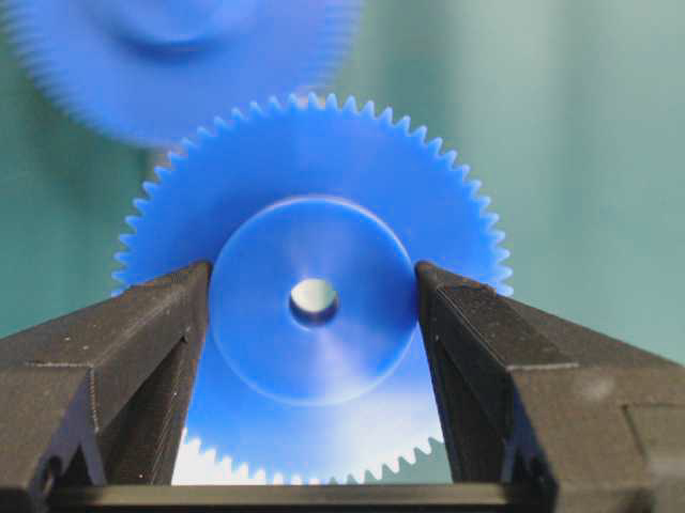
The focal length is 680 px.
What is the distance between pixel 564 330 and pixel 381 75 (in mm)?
185

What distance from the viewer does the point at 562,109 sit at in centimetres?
26.7

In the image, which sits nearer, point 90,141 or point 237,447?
point 237,447

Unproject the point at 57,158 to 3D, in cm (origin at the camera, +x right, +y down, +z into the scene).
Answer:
(-11.1, -3.8, 27.7)

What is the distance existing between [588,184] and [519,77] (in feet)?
0.164

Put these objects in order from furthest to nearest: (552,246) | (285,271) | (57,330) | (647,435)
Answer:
1. (552,246)
2. (285,271)
3. (57,330)
4. (647,435)

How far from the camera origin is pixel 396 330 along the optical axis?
0.527ft

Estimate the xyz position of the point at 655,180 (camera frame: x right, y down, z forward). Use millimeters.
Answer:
(128, -28, 266)

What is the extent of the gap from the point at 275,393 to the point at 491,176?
0.477 ft

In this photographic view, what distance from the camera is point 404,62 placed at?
0.268 metres

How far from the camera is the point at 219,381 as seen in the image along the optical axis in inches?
6.52

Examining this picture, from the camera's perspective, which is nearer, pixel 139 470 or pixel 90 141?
pixel 139 470

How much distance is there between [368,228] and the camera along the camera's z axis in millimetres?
159

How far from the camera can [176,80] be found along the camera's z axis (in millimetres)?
218

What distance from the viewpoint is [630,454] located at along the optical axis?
7.3cm

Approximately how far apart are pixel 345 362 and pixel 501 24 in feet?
0.559

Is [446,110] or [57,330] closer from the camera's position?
[57,330]

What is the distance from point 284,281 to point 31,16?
13.1 cm

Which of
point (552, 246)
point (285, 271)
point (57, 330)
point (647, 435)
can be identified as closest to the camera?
point (647, 435)

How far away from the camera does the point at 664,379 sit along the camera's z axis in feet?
0.275

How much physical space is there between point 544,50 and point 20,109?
8.35 inches

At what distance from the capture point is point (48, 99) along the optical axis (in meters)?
0.277

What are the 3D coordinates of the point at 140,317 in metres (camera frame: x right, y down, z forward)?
(-0.031, 0.011, 0.112)
